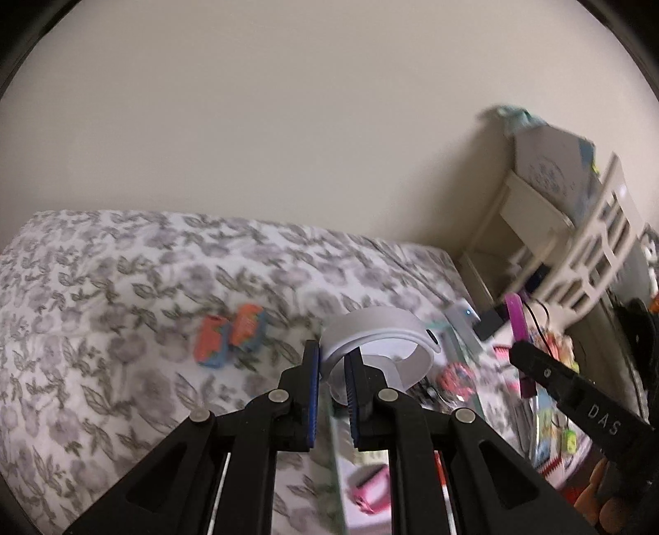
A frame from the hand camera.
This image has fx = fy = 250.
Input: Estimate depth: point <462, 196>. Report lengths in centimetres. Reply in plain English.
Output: The z-distance from the camera to point <462, 196> is 53 centimetres.
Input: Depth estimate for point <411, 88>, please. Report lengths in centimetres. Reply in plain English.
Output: Measured from the camera, point <411, 88> is 36 centimetres away.
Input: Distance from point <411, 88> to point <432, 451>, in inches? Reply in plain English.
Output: The Euclidean distance from point <432, 451> to point <411, 88> measures 21 inches.
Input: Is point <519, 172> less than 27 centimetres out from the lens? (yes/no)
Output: no
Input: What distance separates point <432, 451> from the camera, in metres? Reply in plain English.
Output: In camera coordinates, point <432, 451> has a depth of 0.05 metres.
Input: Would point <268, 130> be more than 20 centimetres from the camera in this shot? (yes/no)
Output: yes
